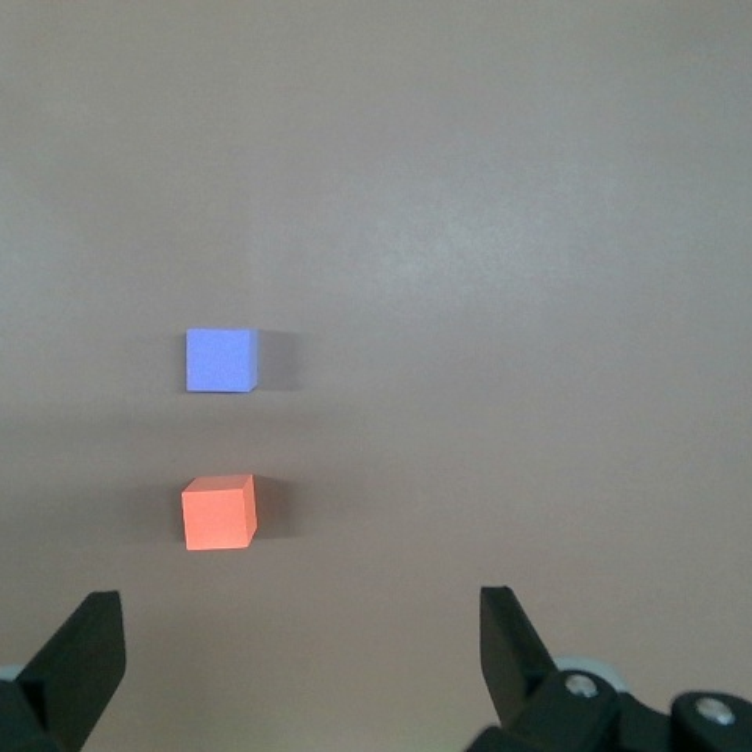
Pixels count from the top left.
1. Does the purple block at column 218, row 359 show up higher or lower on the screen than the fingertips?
Higher.
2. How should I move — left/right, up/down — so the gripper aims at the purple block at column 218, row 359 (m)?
Left 0.105 m and up 0.029 m.
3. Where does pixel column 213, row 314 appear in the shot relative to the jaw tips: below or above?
Above.
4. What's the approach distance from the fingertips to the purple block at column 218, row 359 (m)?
0.431 m.
